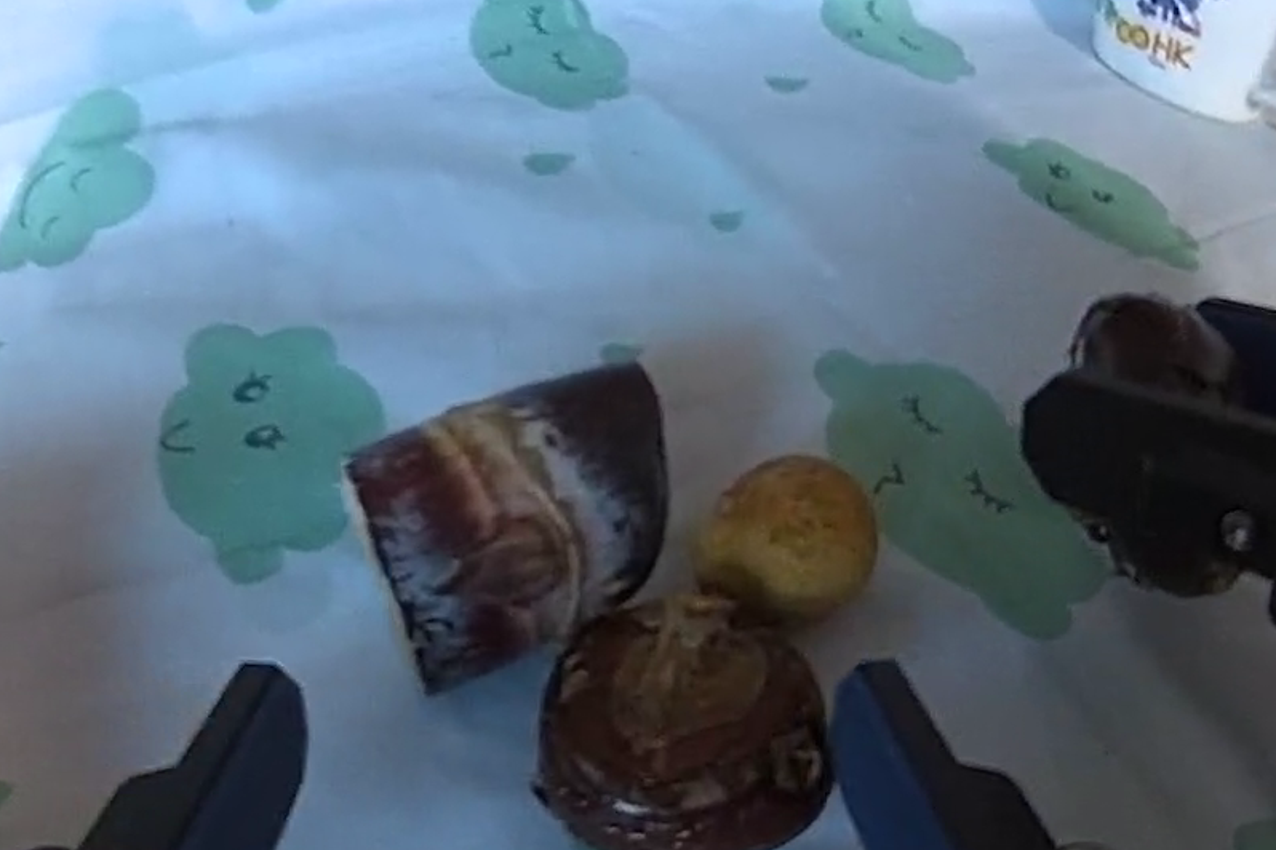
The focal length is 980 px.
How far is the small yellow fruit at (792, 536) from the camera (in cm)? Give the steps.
True span: about 2.5 cm
Edges: (719, 498), (870, 578)
Span in the image = sqrt((870 - 719)^2 + (578 - 498)^2) = 171 px
Depth = focal length * true span / span in the image = 980 * 2.5 / 171 = 14.3 cm
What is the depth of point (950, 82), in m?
0.282
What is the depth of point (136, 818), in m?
0.078
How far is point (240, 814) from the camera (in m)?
0.089
